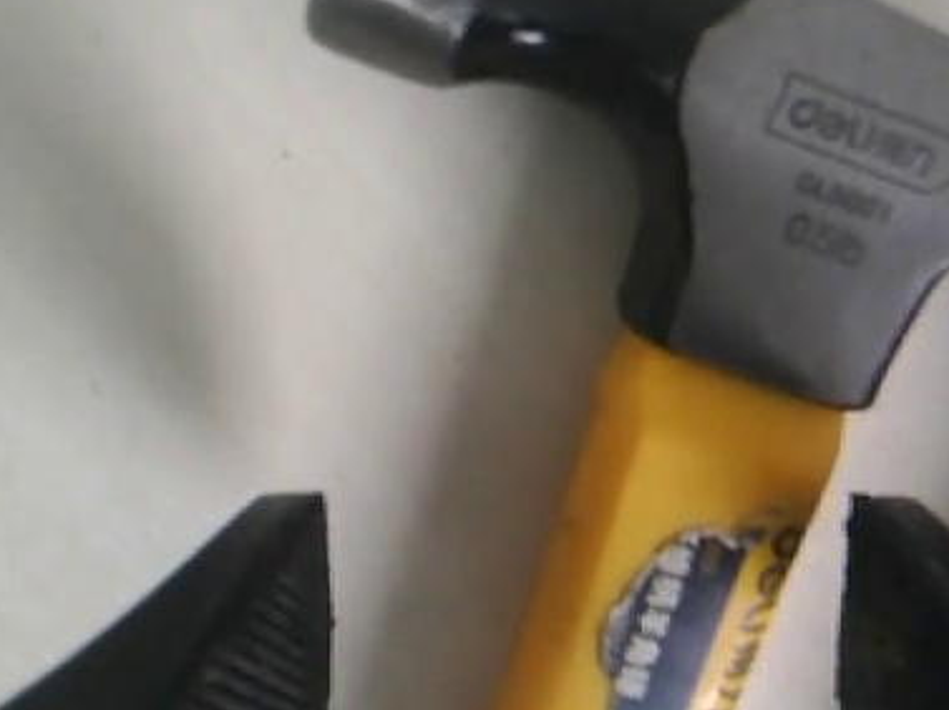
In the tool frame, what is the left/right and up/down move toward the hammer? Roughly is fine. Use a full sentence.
Before approaching the hammer, the arm must first move 2 centimetres right and 4 centimetres up.
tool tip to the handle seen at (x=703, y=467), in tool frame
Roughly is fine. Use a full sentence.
The three-part move needed to put the fingertips on the handle seen at (x=703, y=467) is 1 centimetre right, 1 centimetre up and 1 centimetre forward.
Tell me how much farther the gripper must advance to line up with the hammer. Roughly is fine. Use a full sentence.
The fingertips would draw even with the hammer after a forward move of 1 centimetre.
